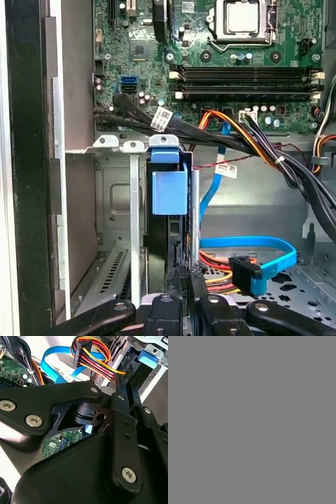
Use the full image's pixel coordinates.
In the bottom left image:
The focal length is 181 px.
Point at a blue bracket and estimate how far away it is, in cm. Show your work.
Pixel: (149, 360)
Opposite edges: (139, 354), (157, 365)
Apparent span = sqrt((157 - 139)^2 + (365 - 354)^2) = 21 px
True span: about 1.7 cm
Depth = focal length * true span / apparent span = 181 * 1.7 / 21 = 14.7 cm
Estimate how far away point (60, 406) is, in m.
0.092
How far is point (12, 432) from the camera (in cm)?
6.6
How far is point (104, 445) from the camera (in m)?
0.085
